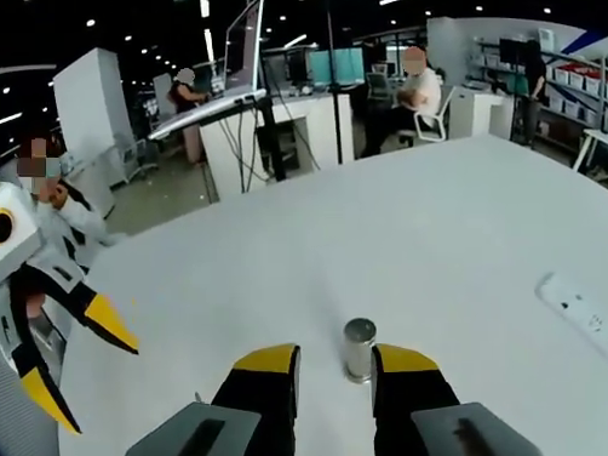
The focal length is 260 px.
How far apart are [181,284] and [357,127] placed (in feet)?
8.609

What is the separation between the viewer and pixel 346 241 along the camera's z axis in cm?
31.7

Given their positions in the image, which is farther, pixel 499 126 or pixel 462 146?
pixel 499 126

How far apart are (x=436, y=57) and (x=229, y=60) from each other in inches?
219.45

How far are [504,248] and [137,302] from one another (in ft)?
1.565

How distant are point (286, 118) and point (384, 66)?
3613 mm

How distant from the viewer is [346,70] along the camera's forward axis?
1458 mm

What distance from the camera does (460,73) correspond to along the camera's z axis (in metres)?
3.835

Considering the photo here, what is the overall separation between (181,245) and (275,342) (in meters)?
0.238

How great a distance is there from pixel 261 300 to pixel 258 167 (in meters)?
1.805

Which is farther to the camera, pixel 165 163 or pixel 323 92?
pixel 165 163

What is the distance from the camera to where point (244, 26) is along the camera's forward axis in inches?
19.20

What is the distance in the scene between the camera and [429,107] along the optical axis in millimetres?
1908

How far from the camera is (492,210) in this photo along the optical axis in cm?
32.3

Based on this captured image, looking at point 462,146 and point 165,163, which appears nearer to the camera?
point 462,146

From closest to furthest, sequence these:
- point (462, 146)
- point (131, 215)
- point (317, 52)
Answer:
point (462, 146) < point (317, 52) < point (131, 215)

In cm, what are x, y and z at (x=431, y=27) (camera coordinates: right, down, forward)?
(261.8, -434.6, 373.1)

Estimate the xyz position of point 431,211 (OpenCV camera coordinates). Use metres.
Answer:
(0.187, -0.025, 0.345)

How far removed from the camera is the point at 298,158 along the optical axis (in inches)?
90.37

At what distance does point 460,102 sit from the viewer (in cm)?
247.5

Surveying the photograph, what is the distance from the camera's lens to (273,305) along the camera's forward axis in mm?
249

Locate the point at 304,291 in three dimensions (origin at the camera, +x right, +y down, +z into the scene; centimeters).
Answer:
(0.0, 6.5, 25.9)

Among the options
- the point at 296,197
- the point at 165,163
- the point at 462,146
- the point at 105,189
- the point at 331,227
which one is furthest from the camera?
the point at 165,163
